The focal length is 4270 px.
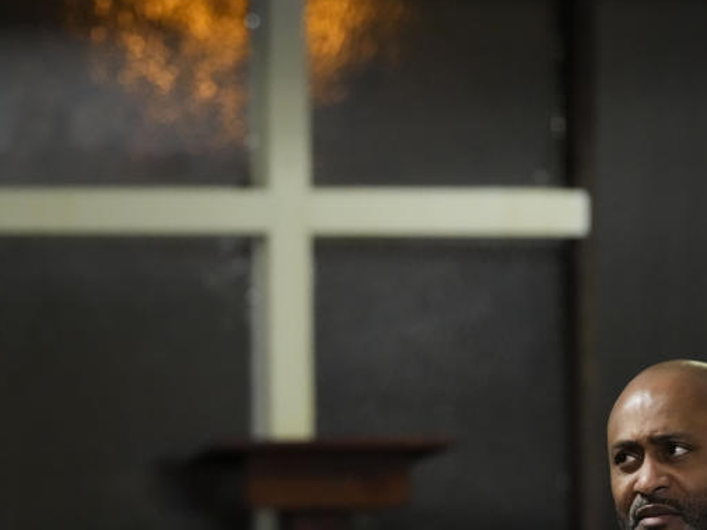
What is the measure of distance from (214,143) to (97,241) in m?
0.34

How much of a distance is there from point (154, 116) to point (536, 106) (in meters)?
0.84

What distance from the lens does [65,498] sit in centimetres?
870

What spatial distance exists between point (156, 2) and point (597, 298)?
112cm

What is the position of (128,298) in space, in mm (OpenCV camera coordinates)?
(-465, 69, 8805)

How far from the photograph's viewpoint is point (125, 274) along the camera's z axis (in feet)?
28.9

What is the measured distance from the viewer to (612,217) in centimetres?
906

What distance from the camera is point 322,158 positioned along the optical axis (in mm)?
9002

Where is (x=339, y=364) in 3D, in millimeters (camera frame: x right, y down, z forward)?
(-29, 208, 8944)

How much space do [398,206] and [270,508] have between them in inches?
34.7

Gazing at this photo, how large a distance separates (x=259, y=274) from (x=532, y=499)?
0.76 meters

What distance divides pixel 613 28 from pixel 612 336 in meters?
0.67

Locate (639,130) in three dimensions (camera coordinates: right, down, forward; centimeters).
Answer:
(61, -29, 910)

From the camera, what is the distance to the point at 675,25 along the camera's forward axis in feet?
30.2

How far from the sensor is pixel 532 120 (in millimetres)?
9120

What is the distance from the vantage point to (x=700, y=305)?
358 inches

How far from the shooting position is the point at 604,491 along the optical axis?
29.4ft

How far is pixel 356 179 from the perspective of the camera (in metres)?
9.00
